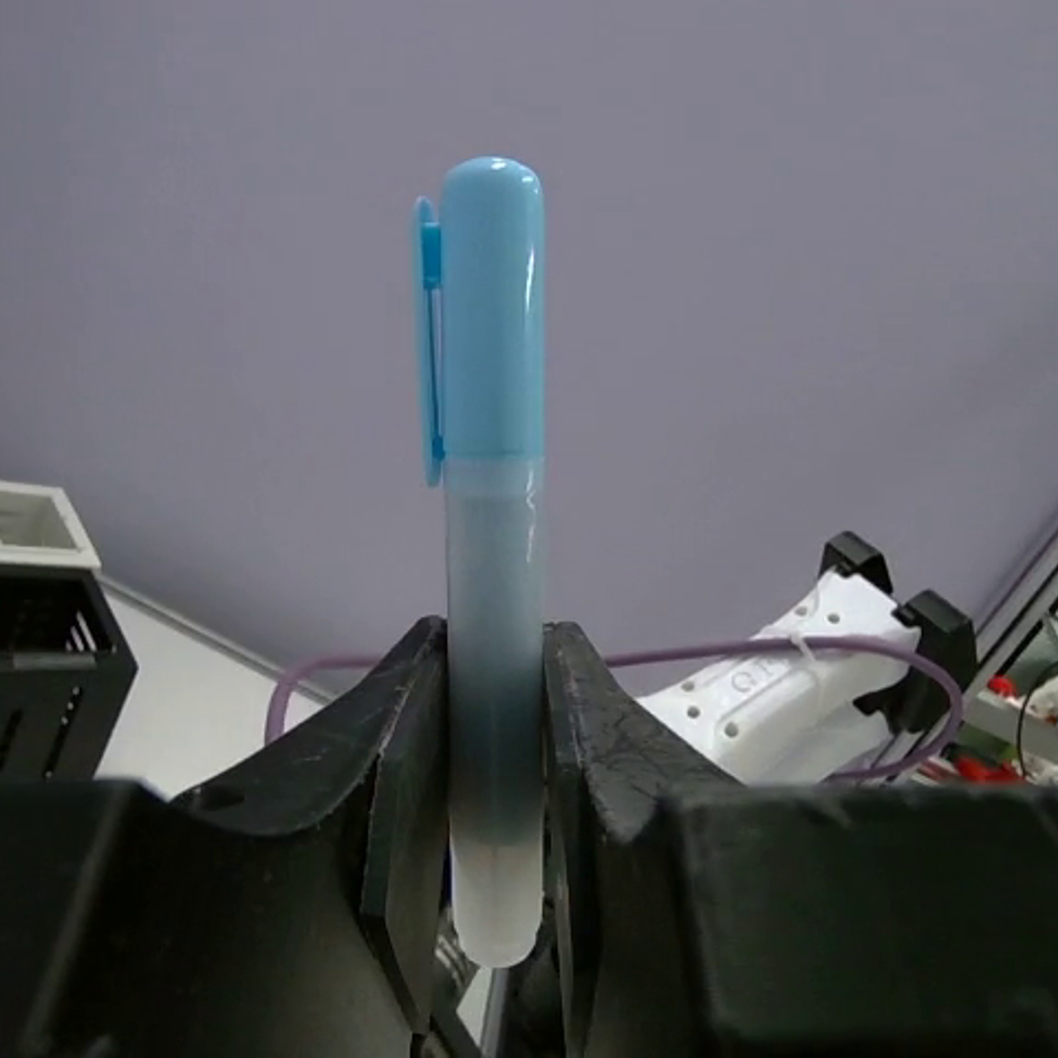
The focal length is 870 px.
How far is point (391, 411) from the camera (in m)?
0.774
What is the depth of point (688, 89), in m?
0.667
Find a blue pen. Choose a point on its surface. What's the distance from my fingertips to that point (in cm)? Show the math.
Where the fingertips would meet: pixel (499, 635), depth: about 14.9 cm
Blue pen: pixel (479, 258), depth: about 11.2 cm
Forward = object depth - fingertip depth = 11.2 - 14.9 = -3.7 cm
Right of the fingertips: about -0.1 cm
Down from the fingertips: about -5.3 cm
Total distance = sqrt(forward^2 + right^2 + down^2) = sqrt((-3.7)^2 + (-0.1)^2 + (-5.3)^2) = 6.5 cm
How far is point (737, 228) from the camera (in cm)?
69.7
